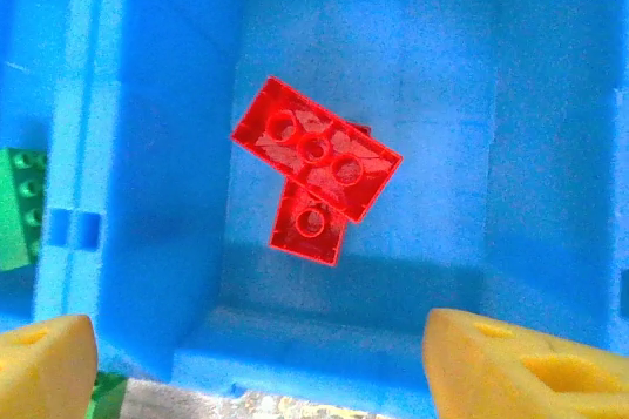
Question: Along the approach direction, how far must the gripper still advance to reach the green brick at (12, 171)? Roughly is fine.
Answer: ~0.15 metres

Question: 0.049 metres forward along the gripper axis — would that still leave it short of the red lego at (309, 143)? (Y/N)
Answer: Y

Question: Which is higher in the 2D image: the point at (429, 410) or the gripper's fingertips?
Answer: The gripper's fingertips

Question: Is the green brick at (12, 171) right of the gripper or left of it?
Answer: Left

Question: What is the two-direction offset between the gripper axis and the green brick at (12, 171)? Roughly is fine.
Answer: Left 0.13 metres / down 0.04 metres

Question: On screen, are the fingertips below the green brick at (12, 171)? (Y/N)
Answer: Y

